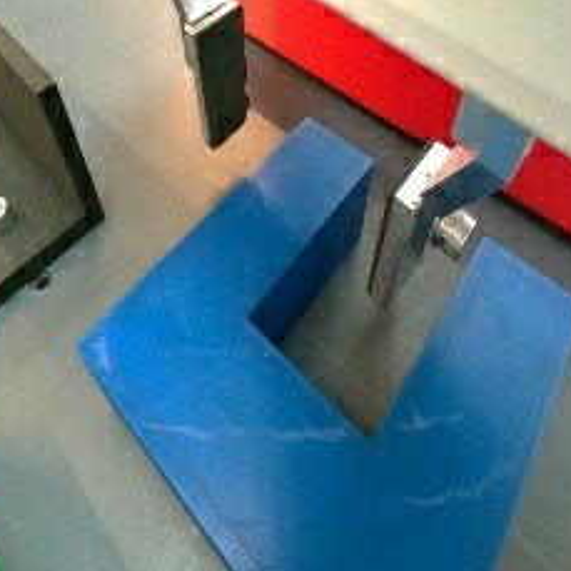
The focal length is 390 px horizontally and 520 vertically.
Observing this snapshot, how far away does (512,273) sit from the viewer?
0.114m

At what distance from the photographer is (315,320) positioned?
141 mm

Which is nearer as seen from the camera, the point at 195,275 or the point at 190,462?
the point at 190,462

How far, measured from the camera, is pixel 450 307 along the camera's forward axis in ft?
0.354

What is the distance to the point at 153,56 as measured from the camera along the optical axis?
0.222 m

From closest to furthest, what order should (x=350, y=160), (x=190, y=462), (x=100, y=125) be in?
1. (x=190, y=462)
2. (x=350, y=160)
3. (x=100, y=125)

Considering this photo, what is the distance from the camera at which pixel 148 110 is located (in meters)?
0.198

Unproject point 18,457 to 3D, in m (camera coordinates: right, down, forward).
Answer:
(-0.082, 0.040, 0.118)

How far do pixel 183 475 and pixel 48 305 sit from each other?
9.1 cm

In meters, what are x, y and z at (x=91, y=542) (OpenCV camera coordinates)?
(-0.054, 0.054, 0.108)

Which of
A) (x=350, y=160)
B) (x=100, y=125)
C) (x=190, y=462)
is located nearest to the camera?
(x=190, y=462)

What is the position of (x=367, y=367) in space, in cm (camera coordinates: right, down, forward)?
(2.8, 2.1, 13.3)

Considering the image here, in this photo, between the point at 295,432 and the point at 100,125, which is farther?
the point at 100,125

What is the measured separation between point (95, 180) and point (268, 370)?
123 mm

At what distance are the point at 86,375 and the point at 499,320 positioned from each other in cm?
12.9

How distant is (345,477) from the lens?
87 millimetres

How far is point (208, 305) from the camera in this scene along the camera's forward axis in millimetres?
108

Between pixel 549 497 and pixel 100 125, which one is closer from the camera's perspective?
pixel 549 497

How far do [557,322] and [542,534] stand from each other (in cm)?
4.5

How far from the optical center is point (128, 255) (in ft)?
0.507

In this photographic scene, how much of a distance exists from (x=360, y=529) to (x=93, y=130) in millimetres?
183

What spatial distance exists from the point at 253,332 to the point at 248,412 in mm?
17

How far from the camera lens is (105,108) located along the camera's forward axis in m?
0.199
